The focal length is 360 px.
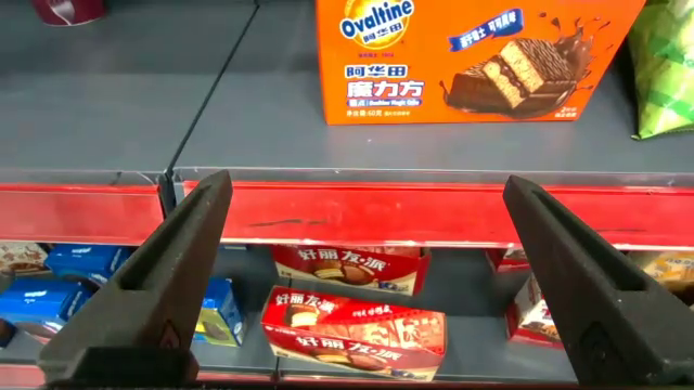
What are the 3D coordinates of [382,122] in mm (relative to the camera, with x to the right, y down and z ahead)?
(26, -50, 251)

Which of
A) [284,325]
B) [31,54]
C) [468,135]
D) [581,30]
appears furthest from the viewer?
[284,325]

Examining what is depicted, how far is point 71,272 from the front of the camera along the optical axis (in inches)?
20.35

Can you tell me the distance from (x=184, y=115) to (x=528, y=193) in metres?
0.24

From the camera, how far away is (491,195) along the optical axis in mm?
212

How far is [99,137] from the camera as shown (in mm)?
250

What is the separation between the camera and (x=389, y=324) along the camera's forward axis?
0.47 metres

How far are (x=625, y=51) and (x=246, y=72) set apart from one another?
32.7cm

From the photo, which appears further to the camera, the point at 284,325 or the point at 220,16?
the point at 284,325

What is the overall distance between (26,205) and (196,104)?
128 mm

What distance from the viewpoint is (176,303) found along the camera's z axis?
80 mm

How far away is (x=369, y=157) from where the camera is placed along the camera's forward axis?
0.23 meters

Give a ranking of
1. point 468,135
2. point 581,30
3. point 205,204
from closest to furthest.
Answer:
point 205,204
point 581,30
point 468,135

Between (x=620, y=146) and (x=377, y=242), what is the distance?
17.2 centimetres

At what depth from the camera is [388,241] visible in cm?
22.0

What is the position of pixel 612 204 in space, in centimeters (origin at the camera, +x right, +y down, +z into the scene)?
(15.9, 0.7, 20.8)

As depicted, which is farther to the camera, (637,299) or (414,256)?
(414,256)

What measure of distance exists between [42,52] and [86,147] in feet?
0.61

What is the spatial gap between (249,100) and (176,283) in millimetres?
221

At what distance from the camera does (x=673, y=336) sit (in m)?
0.07

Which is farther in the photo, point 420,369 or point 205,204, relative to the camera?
point 420,369

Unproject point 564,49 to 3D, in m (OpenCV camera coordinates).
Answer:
(0.130, -0.085, 0.207)

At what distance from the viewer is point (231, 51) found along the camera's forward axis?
1.090 ft
